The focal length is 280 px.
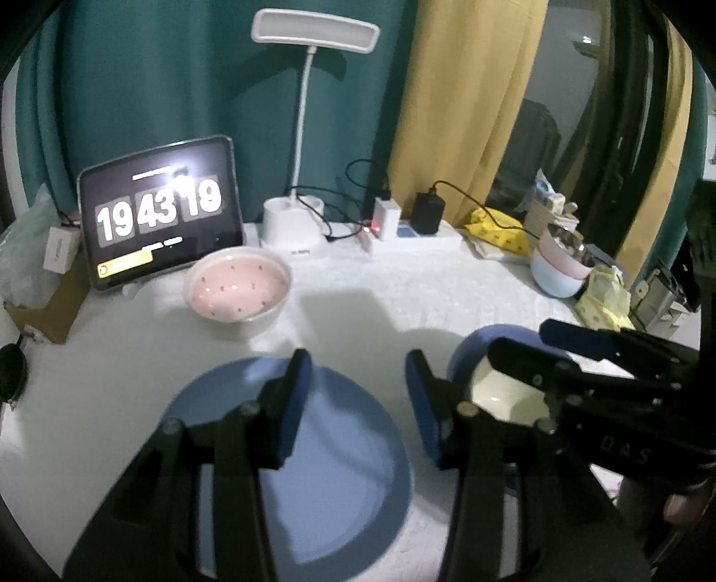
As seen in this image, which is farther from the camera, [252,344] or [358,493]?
[252,344]

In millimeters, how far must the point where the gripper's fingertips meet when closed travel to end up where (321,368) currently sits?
108

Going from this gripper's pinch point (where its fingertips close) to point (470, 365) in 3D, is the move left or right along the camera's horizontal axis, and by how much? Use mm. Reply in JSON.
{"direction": "right", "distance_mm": 94}

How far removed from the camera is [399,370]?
282 mm

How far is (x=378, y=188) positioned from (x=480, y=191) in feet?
0.680

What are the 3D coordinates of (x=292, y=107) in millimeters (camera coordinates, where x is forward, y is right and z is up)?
(314, -88, 253)

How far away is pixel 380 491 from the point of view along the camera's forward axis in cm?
17.1

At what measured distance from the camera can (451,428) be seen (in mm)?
72

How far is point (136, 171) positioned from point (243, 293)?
9.41 inches

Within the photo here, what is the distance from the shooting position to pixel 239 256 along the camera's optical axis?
0.309 metres

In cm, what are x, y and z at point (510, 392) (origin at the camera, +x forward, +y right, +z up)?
(24.2, 16.4, -10.9)

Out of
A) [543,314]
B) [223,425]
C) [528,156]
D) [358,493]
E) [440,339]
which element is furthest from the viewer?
[528,156]

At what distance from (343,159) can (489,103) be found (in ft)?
0.895

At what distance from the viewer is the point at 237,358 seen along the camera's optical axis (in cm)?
25.9

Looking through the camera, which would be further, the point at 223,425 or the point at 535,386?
the point at 535,386

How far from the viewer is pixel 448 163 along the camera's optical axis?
424 millimetres

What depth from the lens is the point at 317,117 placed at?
342mm

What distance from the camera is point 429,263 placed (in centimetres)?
44.3

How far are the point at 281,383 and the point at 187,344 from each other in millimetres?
226

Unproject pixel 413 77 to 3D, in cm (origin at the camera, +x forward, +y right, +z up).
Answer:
(31.2, 8.7, 31.6)

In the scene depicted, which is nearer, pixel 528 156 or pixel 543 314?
pixel 543 314

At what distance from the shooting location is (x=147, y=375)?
0.213 metres

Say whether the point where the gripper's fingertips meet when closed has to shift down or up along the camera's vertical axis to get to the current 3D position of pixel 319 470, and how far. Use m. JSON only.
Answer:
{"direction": "down", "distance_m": 0.109}

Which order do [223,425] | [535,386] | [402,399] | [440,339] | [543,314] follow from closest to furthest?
[223,425], [535,386], [402,399], [440,339], [543,314]

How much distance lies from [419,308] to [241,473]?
329mm

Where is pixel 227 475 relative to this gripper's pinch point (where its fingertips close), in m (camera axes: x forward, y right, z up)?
(-0.081, -0.031, -0.011)

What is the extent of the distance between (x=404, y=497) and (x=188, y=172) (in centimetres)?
44.1
